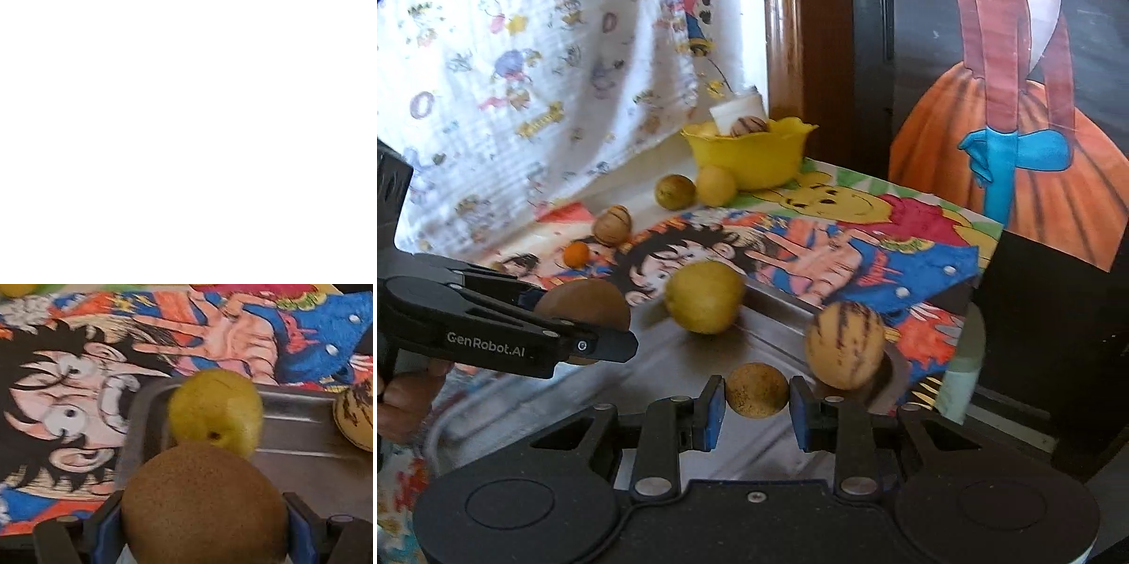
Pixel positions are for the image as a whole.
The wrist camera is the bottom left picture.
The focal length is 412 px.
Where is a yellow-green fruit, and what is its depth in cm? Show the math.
Location: (216, 411)
Edges: (168, 402), (263, 419)
Size in pixels = √((263 − 168)² + (419 − 402)²) = 97 px
Actual size ≈ 5.1 cm
Distance = focal length × actual size / size in pixels = 412 × 5.1 / 97 = 21.7 cm
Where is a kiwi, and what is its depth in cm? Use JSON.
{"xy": [204, 529], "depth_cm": 11.1}
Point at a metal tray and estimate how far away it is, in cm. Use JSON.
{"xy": [312, 460], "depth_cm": 25.2}
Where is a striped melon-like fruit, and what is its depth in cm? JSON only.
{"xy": [372, 411], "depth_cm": 23.6}
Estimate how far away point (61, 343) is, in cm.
31.2
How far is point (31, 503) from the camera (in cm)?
19.6
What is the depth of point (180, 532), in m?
0.111
